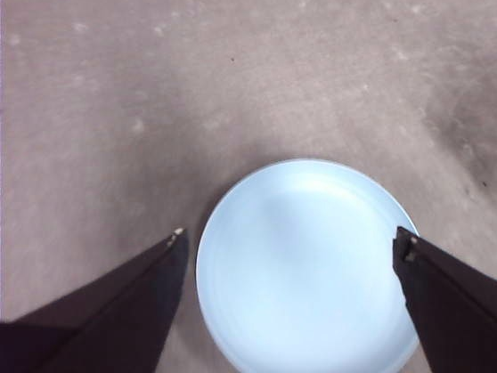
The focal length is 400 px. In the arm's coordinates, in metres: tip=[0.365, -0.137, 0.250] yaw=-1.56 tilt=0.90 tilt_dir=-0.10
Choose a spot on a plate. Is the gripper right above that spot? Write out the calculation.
Plate: pixel (299, 290)
Spot straight below the gripper: (253, 337)
Offset right in the image ≈ 0.038 m
Offset up in the image ≈ 0.038 m
Image right, in the arm's axes = (cos(yaw), sin(yaw)) = (cos(-1.56), sin(-1.56)) = (0.011, -1.000)
Image up, in the arm's axes = (-sin(yaw), cos(yaw)) = (1.000, 0.011)
Move = offset right × image right + offset up × image up = 0.038 × (0.011, -1.000) + 0.038 × (1.000, 0.011) = (0.038, -0.038) m
Target = tip + move = (0.365, -0.137) + (0.038, -0.038) = (0.403, -0.175) m
Distance to move = √(0.038² + (-0.038)²) = 0.054 m
Lined up (within 0.02 m)? 0.054 ≥ 0.02, so no
